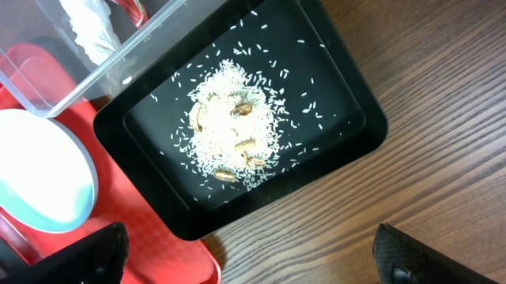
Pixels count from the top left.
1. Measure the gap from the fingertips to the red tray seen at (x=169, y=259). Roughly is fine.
34 cm
